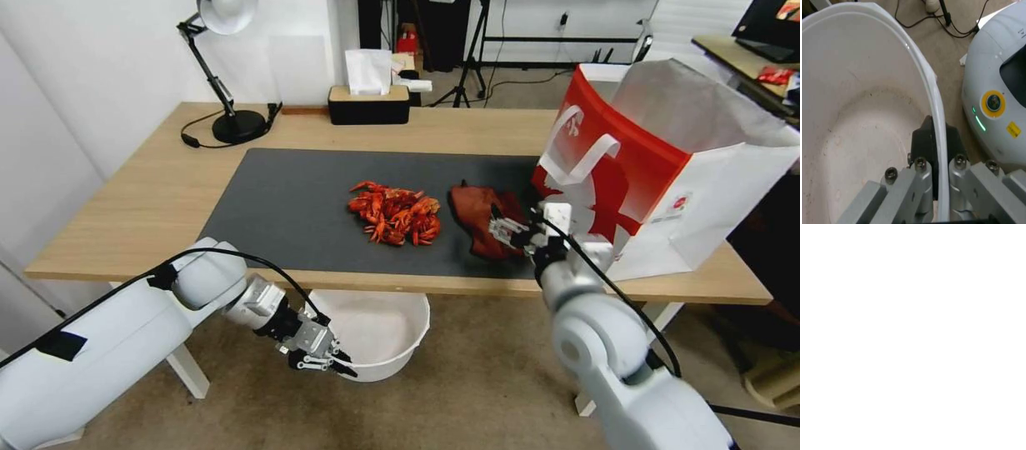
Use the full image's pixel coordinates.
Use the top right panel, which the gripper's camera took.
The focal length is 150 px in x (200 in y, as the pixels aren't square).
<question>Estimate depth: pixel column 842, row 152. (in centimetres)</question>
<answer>22.6</answer>
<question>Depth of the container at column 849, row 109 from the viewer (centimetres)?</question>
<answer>23.4</answer>
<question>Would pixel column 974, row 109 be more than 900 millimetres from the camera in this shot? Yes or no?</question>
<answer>no</answer>
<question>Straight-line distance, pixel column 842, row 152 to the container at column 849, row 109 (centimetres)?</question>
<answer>4.8</answer>
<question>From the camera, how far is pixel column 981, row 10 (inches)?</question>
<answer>39.8</answer>
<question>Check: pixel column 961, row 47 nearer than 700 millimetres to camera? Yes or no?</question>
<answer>no</answer>
